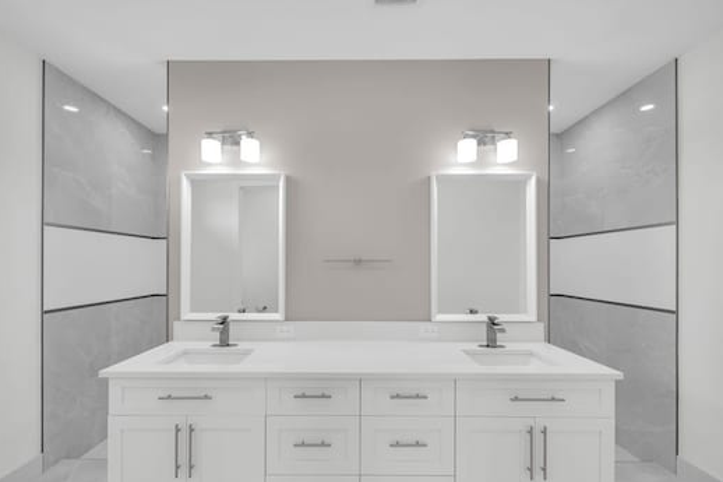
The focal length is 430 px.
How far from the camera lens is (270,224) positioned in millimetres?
2638

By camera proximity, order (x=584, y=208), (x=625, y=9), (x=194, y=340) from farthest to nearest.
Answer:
(x=584, y=208) → (x=194, y=340) → (x=625, y=9)

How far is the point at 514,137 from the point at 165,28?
2.09 meters

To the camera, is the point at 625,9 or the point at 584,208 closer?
the point at 625,9

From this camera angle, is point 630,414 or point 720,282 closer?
point 720,282

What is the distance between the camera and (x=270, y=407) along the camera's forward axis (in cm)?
189

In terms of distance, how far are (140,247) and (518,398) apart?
9.91ft

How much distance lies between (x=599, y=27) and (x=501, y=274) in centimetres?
142

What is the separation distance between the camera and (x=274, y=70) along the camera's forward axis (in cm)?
271

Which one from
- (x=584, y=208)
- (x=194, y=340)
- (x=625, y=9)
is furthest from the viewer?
(x=584, y=208)

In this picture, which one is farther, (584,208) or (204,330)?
(584,208)

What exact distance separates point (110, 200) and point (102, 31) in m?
1.25

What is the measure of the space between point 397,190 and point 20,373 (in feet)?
8.05

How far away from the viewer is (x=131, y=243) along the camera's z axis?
3331 mm

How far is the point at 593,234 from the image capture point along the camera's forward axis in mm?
3260

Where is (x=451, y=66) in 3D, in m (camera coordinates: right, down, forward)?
(0.56, -1.08, 2.72)

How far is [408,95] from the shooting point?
2.72 m

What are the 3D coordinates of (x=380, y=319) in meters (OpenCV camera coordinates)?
(0.11, 0.49, 2.63)

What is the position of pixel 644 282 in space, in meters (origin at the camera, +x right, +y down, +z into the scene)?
(1.85, 0.28, 2.82)

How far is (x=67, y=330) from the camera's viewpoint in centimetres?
271

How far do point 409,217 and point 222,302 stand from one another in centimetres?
128

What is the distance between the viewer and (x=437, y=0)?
82.9 inches

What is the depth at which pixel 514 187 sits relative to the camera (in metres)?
2.68
